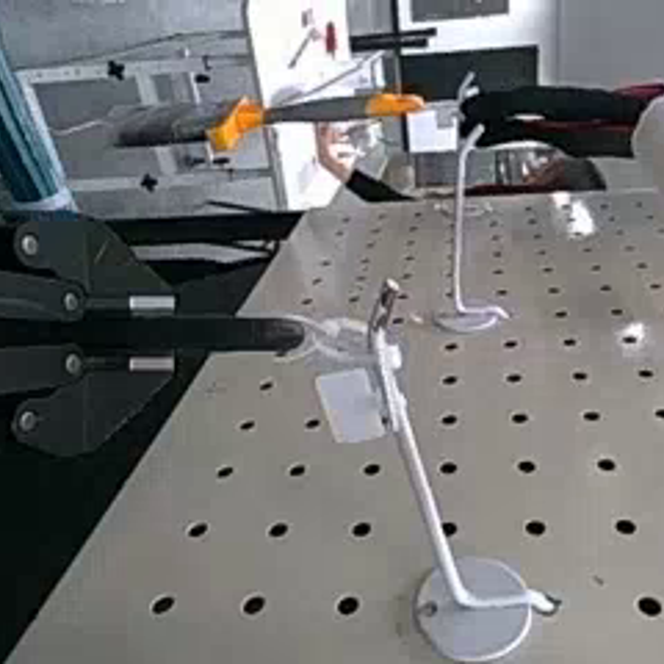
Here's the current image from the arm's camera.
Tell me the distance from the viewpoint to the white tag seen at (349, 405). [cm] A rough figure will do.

15 cm

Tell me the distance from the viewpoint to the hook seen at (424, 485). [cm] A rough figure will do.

15 cm

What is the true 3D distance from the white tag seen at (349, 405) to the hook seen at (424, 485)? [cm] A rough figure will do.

3 cm

